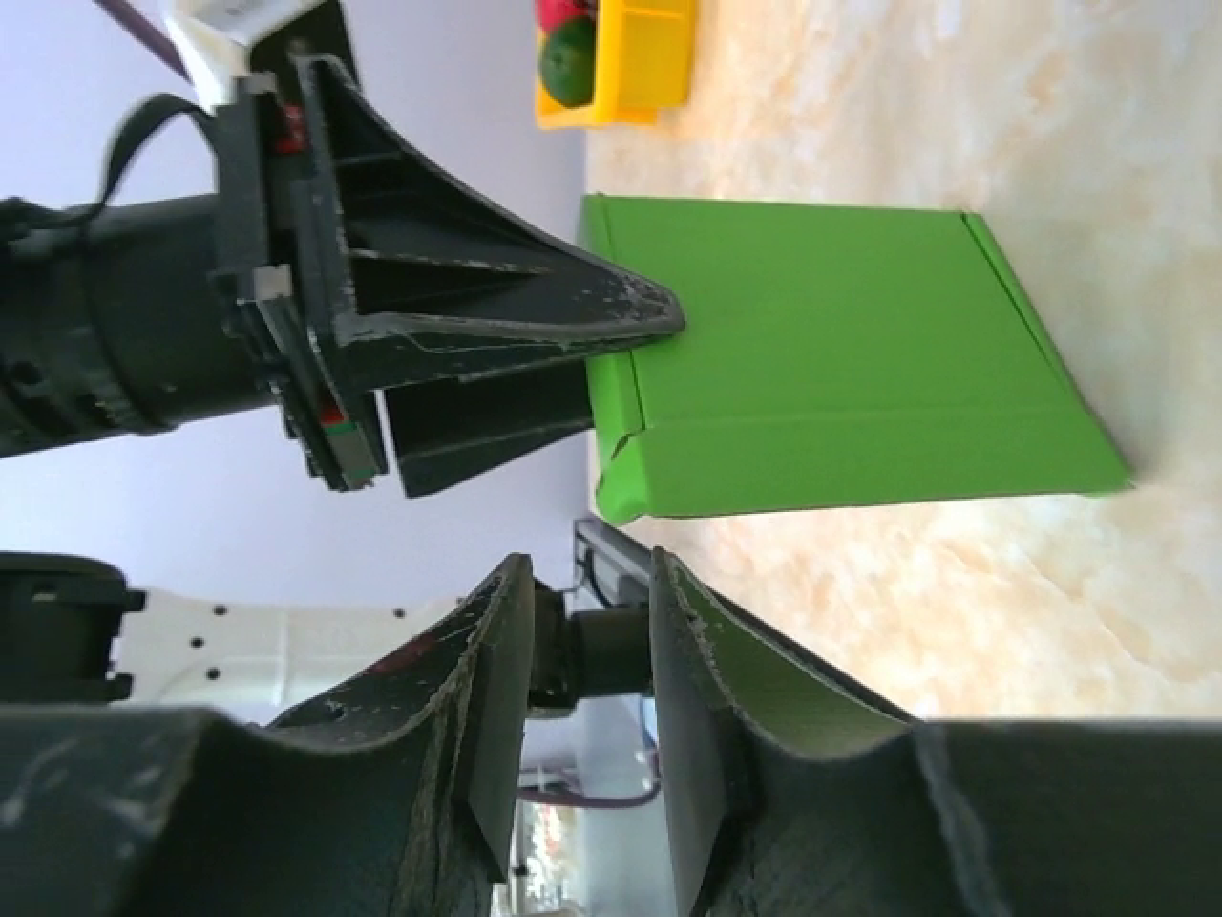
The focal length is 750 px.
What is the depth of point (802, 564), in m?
0.355
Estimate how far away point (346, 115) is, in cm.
19.7
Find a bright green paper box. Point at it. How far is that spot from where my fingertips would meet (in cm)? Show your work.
Where the fingertips would meet: pixel (592, 566), depth: about 14.9 cm
Bright green paper box: pixel (863, 358), depth: about 19.4 cm
Ahead = object depth - fingertip depth = 19.4 - 14.9 = 4.5 cm
Right of the fingertips: about 6.9 cm
Down from the fingertips: about -4.8 cm
Total distance = sqrt(ahead^2 + right^2 + down^2) = sqrt(4.5^2 + 6.9^2 + (-4.8)^2) = 9.5 cm
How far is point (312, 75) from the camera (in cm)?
19.6
